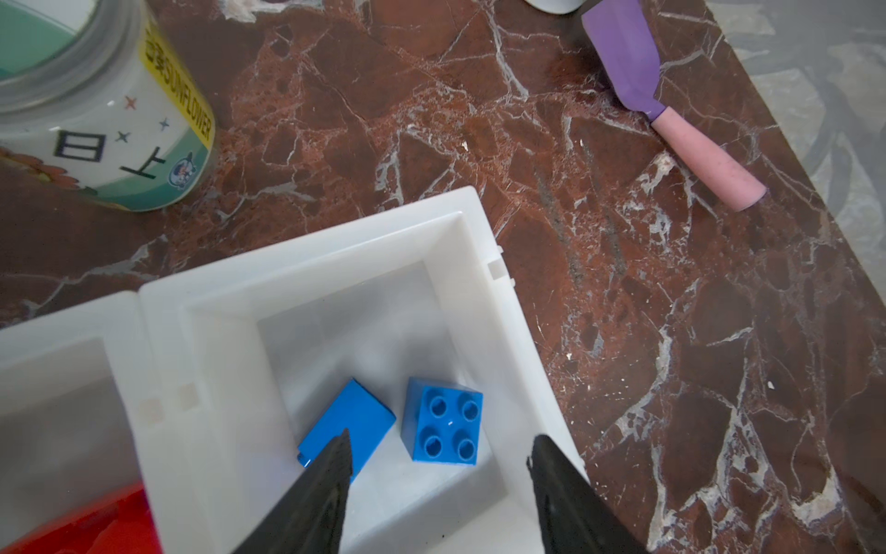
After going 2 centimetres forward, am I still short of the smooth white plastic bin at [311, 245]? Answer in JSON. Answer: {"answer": true}
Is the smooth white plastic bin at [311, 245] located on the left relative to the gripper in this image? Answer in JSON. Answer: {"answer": true}
